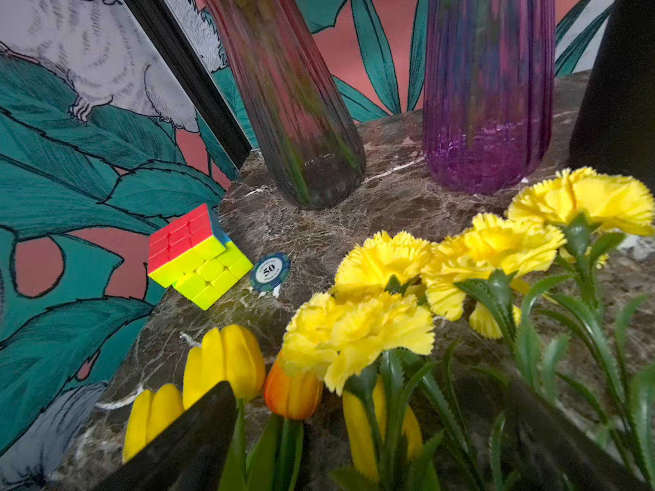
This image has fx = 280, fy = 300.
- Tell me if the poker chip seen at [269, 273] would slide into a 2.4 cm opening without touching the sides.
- no
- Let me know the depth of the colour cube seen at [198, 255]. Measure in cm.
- approximately 22.2 cm
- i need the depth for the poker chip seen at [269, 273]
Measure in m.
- approximately 0.251 m
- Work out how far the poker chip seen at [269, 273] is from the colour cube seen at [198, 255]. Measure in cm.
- approximately 5.8 cm
